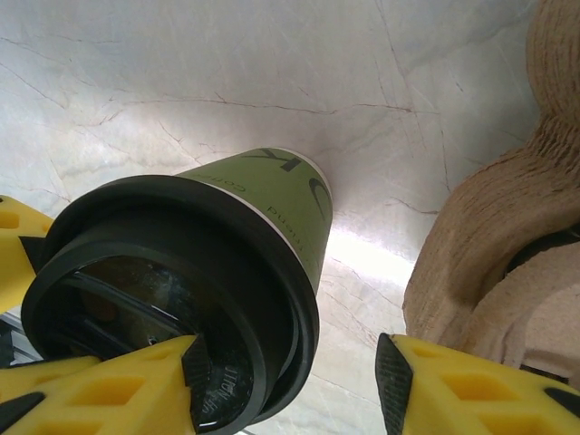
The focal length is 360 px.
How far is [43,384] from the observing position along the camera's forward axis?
0.215 ft

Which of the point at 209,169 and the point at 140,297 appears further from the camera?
the point at 209,169

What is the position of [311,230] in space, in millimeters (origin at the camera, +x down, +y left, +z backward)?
(4, -9, -131)

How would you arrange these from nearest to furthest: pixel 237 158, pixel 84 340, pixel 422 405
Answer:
pixel 422 405 → pixel 84 340 → pixel 237 158

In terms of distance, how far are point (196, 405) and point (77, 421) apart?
0.03 meters

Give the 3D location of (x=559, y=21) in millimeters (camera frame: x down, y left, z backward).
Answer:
(-53, -73, -94)

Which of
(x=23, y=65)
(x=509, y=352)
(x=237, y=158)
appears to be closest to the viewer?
(x=509, y=352)

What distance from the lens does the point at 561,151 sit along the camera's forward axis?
10.1cm

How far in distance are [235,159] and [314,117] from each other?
56 mm

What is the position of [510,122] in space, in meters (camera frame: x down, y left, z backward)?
(-0.043, -0.101, -0.159)

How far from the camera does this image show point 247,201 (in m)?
0.11

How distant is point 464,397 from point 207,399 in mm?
75

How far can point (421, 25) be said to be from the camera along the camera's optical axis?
15.5cm

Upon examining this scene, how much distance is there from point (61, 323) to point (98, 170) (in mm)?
150

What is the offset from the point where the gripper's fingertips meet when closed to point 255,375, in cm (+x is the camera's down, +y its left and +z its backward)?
(0.8, 1.0, -0.4)

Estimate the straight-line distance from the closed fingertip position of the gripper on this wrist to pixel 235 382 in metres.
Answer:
0.02

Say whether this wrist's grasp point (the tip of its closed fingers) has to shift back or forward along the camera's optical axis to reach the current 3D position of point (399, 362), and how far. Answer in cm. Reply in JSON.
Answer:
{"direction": "back", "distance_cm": 1.8}

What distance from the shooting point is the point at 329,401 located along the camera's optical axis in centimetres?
25.7

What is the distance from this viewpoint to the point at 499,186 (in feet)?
0.37

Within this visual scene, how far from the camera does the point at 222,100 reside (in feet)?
0.64

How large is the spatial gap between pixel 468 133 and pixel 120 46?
191mm

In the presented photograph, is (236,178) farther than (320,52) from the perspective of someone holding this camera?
No

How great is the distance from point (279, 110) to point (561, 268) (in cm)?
14.5

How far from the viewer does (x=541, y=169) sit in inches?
4.12

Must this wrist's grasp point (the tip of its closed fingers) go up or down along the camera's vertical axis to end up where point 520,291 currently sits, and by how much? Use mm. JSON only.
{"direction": "up", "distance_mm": 19}

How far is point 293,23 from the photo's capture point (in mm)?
169

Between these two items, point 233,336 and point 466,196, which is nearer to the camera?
point 233,336
